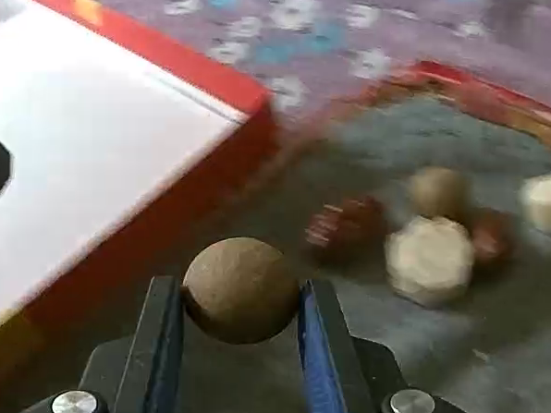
I'd like to know the width of the brown round fruit at <237, 281>. Give it in inches. The brown round fruit at <237, 281>: about 0.9 inches.
depth from camera for the brown round fruit at <237, 281>
Give it in inches. That's 4.5 inches.
